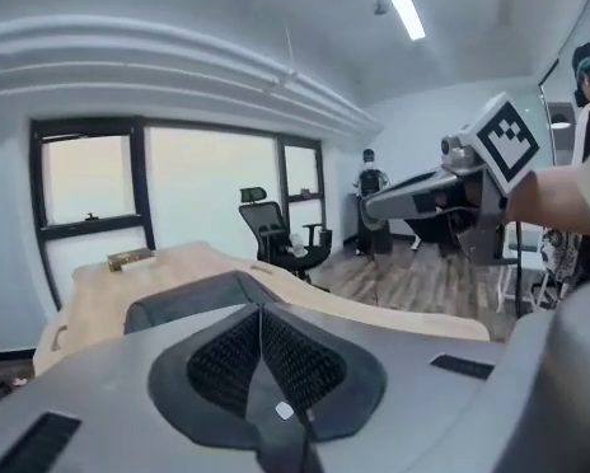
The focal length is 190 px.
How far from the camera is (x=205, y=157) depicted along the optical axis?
161.0 centimetres

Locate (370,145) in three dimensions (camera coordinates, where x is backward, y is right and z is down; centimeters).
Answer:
(-312.9, 137.9, -154.8)

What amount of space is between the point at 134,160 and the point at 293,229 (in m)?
2.02

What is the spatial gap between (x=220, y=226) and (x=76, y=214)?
1.30 meters

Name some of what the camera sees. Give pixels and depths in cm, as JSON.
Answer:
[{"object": "backpack", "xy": [178, 296], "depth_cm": 34.1}]

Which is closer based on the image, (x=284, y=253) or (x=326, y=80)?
(x=284, y=253)

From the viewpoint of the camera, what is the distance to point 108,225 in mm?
1068

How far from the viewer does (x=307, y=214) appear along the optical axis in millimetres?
2834

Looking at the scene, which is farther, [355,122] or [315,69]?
[355,122]

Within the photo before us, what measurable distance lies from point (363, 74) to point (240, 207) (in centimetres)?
330.2

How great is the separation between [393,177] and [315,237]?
1.64 m

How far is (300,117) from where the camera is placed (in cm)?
207.5

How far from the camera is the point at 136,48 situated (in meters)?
0.54

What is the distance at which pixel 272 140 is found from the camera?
7.274 feet

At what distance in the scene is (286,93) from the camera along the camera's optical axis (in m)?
1.55

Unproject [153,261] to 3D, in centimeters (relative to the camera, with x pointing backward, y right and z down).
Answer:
(-74.6, -65.0, 13.5)

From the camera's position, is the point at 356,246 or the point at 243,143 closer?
the point at 243,143

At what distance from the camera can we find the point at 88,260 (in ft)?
3.21
